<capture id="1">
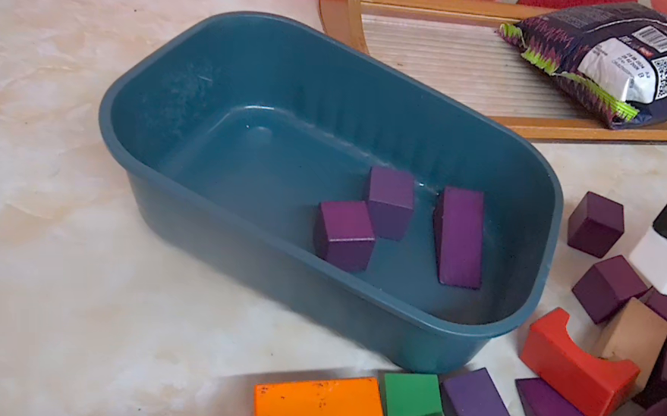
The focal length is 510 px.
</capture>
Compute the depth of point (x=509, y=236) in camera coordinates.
About 33.8 centimetres from the camera.
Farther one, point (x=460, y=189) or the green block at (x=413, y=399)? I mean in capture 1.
Point (x=460, y=189) is more distant.
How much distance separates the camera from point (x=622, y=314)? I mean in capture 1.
Roughly 29.2 centimetres from the viewpoint.
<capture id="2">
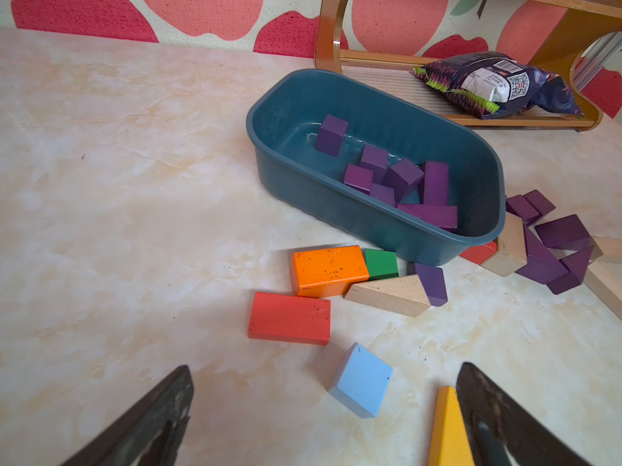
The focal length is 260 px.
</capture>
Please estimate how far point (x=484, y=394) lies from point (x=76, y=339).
Estimated: 23.5 centimetres.
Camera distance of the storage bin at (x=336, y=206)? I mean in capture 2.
Looks like 22.7 centimetres.
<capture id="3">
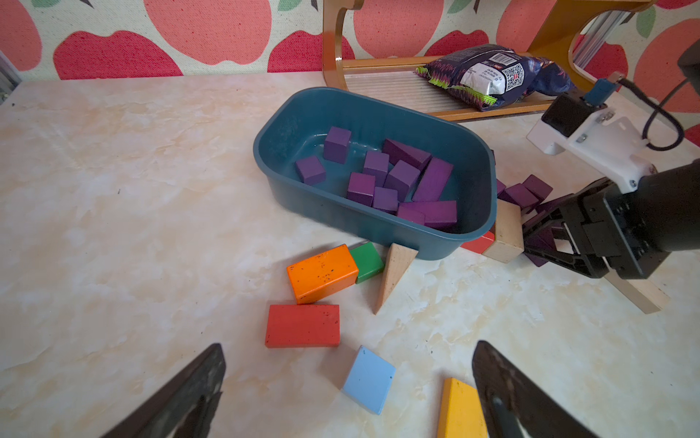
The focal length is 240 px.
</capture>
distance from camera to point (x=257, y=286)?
23.2 centimetres, roughly.
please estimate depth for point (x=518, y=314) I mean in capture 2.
I'd say 24.2 centimetres.
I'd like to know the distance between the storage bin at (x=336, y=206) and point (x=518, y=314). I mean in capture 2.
My estimate is 20.0 centimetres.
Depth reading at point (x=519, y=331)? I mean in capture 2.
Approximately 23.3 centimetres.
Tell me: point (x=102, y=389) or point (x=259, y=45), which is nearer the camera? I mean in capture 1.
Going with point (x=102, y=389).
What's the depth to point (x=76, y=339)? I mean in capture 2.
Estimated at 18.3 centimetres.
